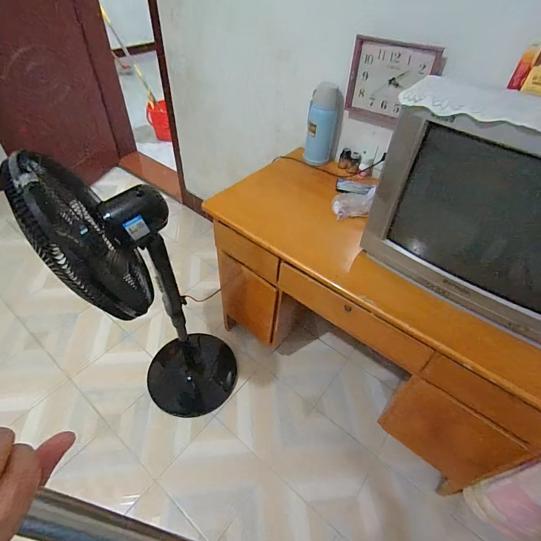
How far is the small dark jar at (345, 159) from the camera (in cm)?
131.7
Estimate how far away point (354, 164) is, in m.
1.268
